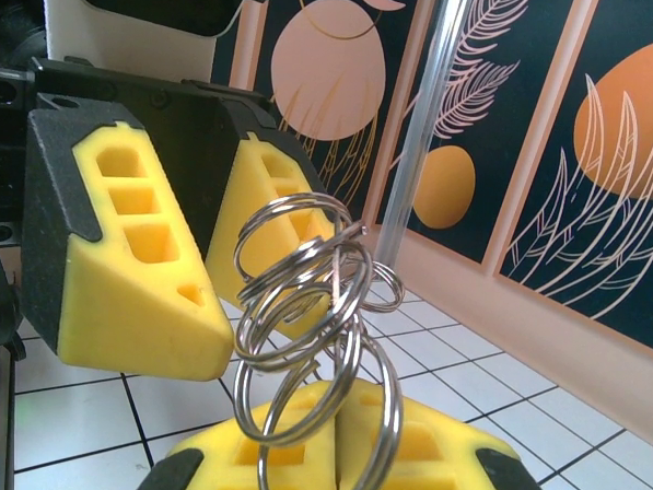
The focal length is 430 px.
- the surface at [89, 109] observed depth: 11.2 cm.
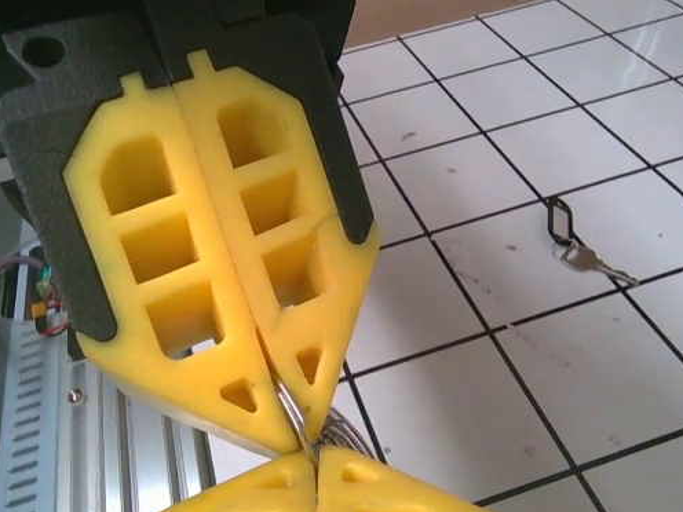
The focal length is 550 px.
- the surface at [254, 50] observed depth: 8.9 cm.
